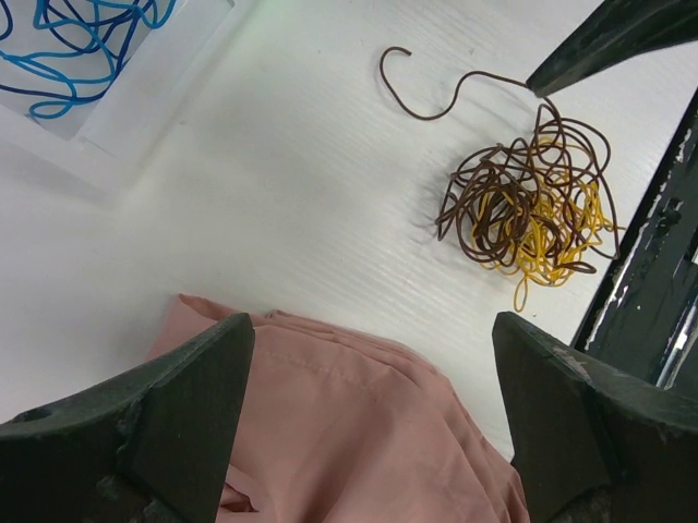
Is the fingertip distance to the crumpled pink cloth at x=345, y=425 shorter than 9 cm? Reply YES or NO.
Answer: NO
